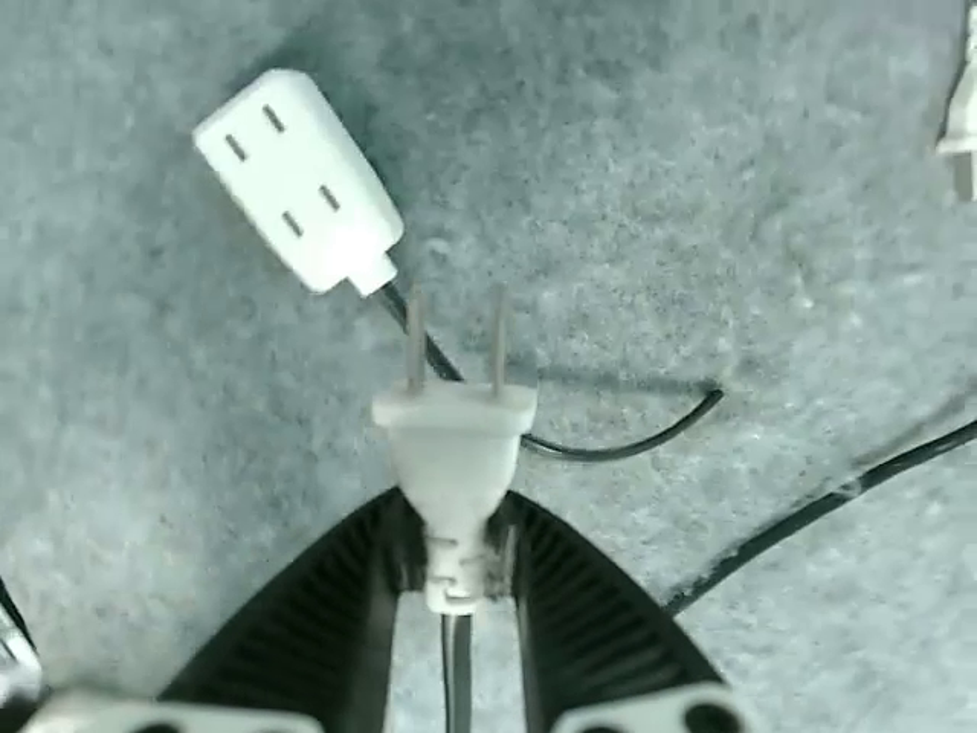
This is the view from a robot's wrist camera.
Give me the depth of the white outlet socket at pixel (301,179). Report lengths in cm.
16.8 cm
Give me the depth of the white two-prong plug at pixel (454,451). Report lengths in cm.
11.3 cm
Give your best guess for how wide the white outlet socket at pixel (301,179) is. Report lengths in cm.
3.2 cm
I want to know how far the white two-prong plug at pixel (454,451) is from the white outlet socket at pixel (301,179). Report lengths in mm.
91 mm
